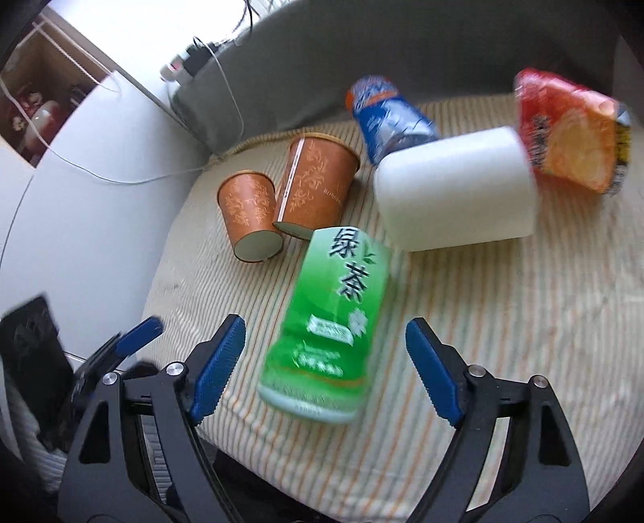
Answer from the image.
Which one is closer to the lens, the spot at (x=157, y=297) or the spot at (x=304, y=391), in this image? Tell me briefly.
Should be the spot at (x=304, y=391).
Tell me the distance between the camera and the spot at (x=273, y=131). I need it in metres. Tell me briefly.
Approximately 0.421 m.
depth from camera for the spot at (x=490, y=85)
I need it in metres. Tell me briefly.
It's 0.215 m away.
